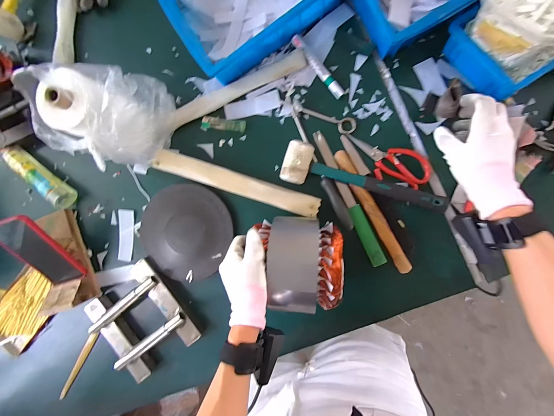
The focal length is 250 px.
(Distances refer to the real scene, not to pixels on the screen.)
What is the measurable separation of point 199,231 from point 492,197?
464 mm

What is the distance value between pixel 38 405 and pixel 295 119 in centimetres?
85.5

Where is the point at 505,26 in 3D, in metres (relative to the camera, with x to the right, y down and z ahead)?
(0.295, -0.235, 0.320)

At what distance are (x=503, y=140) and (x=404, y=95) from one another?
0.190 m

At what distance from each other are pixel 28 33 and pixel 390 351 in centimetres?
104.6

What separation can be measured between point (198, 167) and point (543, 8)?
1.730 feet

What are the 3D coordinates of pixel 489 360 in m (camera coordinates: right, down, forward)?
(0.949, 0.678, 1.102)

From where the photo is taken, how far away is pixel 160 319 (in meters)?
0.539

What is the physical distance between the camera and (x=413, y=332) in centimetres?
112.5

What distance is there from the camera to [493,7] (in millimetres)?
320

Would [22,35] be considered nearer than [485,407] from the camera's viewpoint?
Yes

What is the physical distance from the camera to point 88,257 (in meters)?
0.533

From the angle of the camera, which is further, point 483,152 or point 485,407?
point 485,407

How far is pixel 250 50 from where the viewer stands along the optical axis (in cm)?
41.7

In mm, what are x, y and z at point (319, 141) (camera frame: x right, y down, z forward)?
(81, -127, 471)

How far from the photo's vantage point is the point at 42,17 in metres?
0.543

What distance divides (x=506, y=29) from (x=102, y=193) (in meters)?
0.743

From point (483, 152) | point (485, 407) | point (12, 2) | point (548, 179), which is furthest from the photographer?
point (485, 407)

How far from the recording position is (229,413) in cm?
28.2

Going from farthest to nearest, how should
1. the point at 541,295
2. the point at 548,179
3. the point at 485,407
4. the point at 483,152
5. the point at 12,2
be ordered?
the point at 485,407 > the point at 12,2 > the point at 548,179 > the point at 483,152 > the point at 541,295

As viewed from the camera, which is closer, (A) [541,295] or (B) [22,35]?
(A) [541,295]

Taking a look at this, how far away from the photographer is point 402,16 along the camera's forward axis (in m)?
0.370

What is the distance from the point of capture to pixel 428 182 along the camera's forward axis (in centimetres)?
44.6
